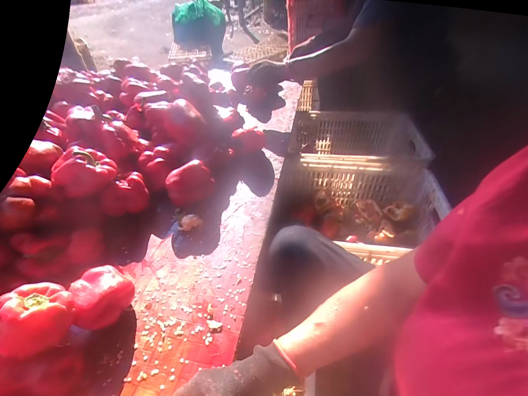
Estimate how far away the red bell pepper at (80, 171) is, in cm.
53.5
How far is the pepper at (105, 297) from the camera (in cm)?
42.0
